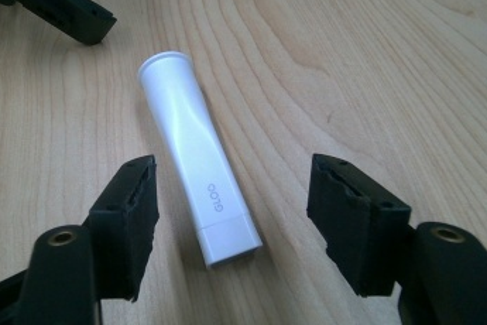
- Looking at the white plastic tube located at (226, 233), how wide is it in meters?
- 0.018 metres
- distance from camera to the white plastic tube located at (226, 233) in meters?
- 0.101 metres
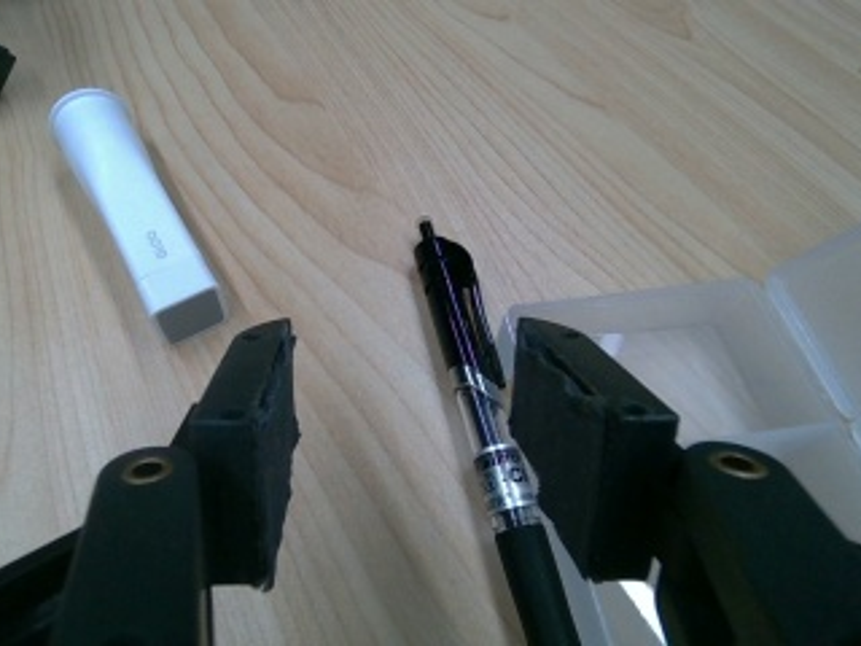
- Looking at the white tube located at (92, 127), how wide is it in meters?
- 0.019 metres
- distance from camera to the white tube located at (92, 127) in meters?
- 0.179 metres
